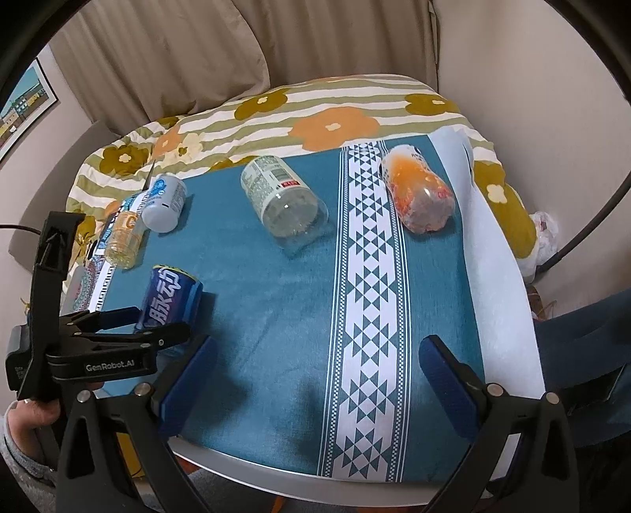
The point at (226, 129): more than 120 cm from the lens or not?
no
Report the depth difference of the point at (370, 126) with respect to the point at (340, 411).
Something like 47.8 cm.
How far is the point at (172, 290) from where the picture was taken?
It's 20.0 cm away.
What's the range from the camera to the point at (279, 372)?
Depth: 19.9 cm.
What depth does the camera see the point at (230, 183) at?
Maybe 34.8 cm.
